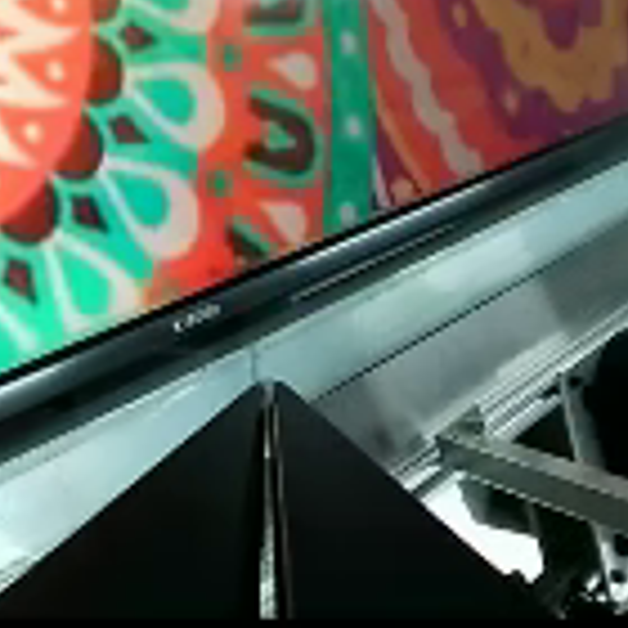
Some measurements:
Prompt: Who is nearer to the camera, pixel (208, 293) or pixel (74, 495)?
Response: Pixel (74, 495) is closer.

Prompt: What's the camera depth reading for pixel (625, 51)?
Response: It's 790 mm away.

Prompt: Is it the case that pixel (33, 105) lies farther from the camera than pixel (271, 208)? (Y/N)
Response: N

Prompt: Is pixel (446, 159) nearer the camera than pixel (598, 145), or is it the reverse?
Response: The nearer one is pixel (446, 159).

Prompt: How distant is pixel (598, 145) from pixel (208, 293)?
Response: I'd say 378 mm.

